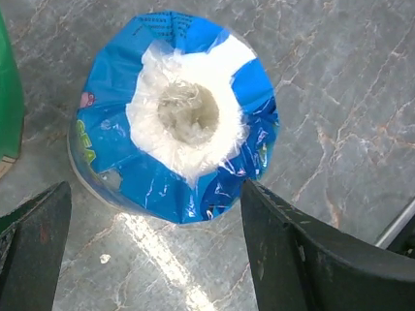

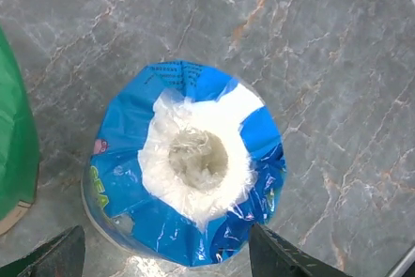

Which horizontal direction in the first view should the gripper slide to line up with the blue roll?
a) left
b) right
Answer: a
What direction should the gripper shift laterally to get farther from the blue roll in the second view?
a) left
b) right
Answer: b
